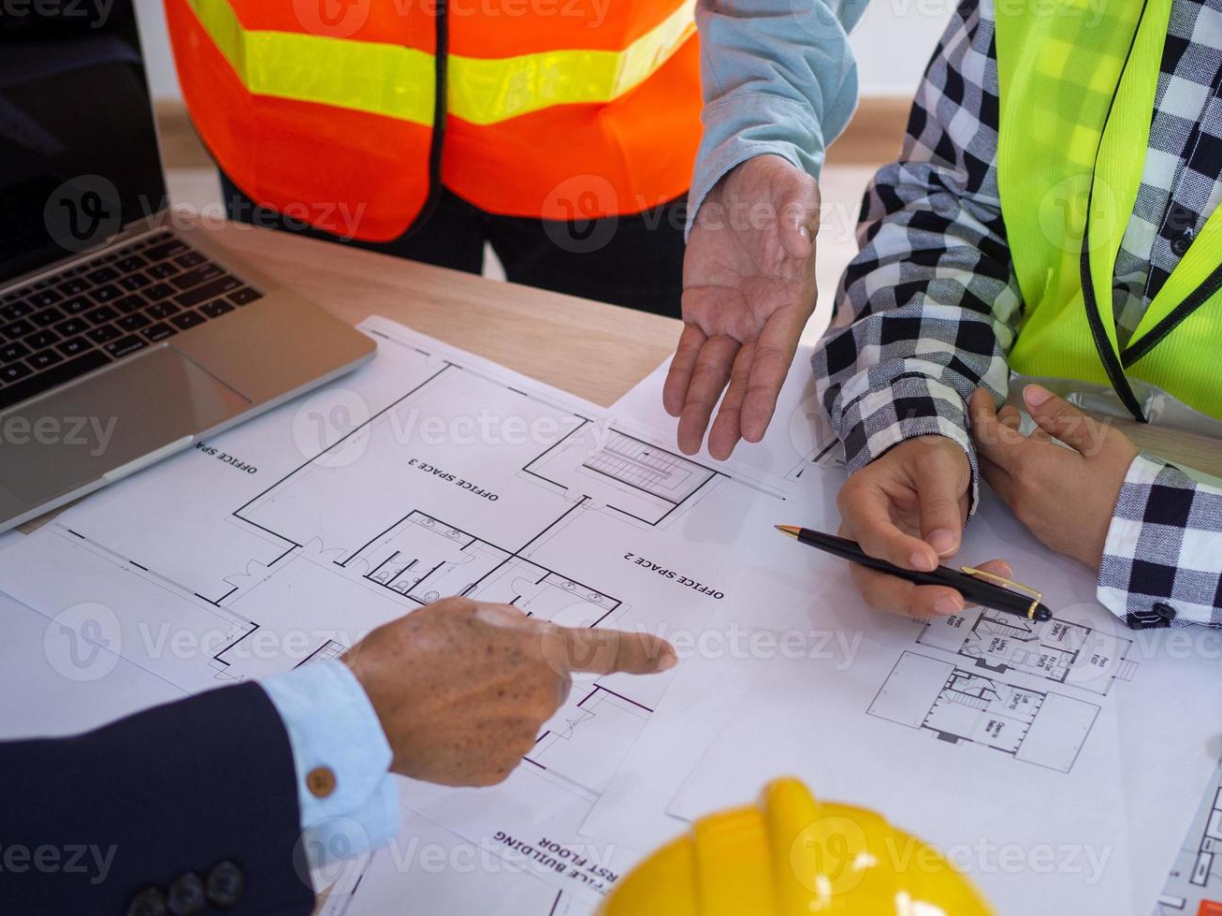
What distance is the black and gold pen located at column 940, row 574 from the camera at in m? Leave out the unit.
0.782
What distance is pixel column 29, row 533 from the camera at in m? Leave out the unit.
0.844
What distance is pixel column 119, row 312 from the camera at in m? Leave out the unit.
0.949
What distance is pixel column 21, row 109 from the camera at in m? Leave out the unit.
0.909
